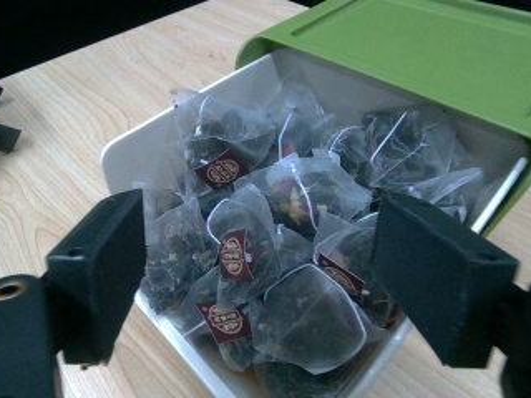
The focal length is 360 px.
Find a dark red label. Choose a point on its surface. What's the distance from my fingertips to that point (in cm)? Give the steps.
Where the fingertips would meet: at (252, 219), depth: about 11.2 cm
Dark red label: at (228, 322), depth: about 14.8 cm
Forward = object depth - fingertip depth = 14.8 - 11.2 = 3.6 cm
Right of the fingertips: about -0.7 cm
Down from the fingertips: about 4.4 cm
Distance = sqrt(forward^2 + right^2 + down^2) = sqrt(3.6^2 + (-0.7)^2 + 4.4^2) = 5.7 cm
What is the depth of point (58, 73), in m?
0.431
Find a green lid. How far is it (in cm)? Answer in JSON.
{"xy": [473, 53], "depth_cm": 18.3}
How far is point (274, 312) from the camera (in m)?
0.145
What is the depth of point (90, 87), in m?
0.408
